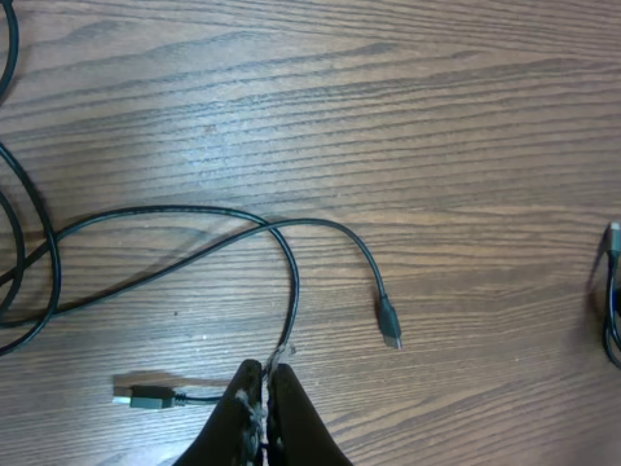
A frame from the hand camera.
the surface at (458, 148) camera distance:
338 millimetres
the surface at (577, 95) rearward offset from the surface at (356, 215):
56 millimetres
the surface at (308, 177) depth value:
297 millimetres
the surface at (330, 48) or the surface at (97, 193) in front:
The surface at (97, 193)
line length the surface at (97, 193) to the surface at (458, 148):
265 millimetres
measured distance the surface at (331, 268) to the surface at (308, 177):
70 millimetres
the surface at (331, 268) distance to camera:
316 millimetres
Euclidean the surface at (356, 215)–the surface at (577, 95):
223 millimetres
